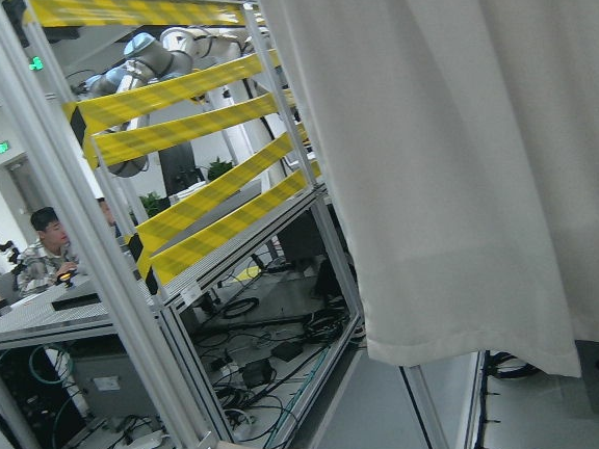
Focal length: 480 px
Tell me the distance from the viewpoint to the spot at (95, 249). 642 millimetres
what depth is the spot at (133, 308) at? 668 millimetres
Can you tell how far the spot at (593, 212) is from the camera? 580 millimetres
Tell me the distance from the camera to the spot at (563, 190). 584 millimetres
